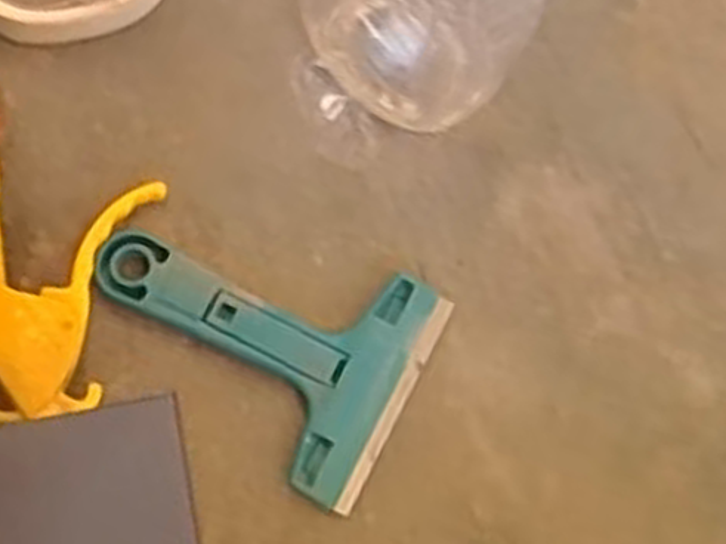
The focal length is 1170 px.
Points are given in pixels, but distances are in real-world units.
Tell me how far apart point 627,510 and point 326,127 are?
0.21 meters

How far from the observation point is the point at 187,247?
50.3 cm

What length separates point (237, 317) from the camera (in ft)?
1.61

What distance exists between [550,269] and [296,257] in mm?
111

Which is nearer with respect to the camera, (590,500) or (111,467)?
(111,467)

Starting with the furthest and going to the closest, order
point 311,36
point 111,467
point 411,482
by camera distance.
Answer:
point 311,36
point 411,482
point 111,467

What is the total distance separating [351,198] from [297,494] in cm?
13.4

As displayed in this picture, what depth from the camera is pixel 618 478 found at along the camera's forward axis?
0.49 m

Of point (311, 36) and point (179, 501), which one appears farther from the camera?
point (311, 36)

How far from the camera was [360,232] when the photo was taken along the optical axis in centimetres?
51.7

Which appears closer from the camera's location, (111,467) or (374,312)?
(111,467)

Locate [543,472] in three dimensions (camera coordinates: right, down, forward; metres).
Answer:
(0.073, 0.082, 0.491)

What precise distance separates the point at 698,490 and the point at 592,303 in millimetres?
87

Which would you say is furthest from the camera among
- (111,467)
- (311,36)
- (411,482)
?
(311,36)

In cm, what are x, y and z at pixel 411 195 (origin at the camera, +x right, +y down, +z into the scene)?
(2.1, -3.4, 52.5)

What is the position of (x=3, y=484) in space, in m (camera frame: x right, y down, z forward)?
(-0.091, 0.054, 0.294)

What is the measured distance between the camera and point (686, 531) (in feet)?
1.60

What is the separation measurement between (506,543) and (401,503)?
45 millimetres

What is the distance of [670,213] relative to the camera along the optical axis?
1.735 feet

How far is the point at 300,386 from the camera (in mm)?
485

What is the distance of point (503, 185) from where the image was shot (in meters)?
0.53

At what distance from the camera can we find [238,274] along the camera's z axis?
19.78 inches

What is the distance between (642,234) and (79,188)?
25.0 cm
